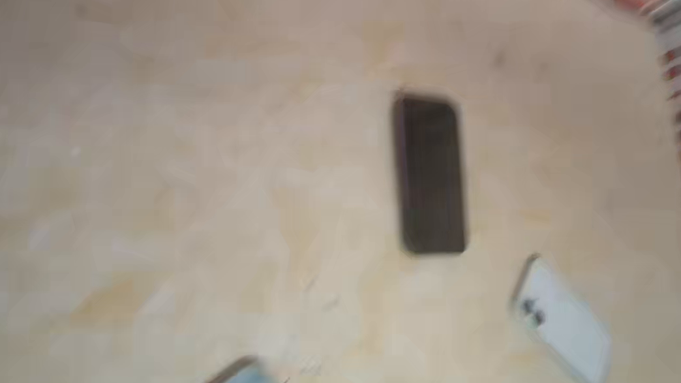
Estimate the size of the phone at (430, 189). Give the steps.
Actual span ≈ 14.6 cm
Endpoints: (424, 96), (435, 253)
Span in pixels = √((435 - 424)² + (253 - 96)²) = 157 px
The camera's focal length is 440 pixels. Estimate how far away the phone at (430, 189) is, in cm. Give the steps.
Depth = focal length · actual span / span in pixels = 440 · 14.6 / 157 = 40.9 cm
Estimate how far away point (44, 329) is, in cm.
27.5
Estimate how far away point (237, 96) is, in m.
0.370
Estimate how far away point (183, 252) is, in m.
0.323
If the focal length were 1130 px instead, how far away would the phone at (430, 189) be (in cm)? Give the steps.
Depth = focal length · actual span / span in pixels = 1130 · 14.6 / 157 = 105.1 cm
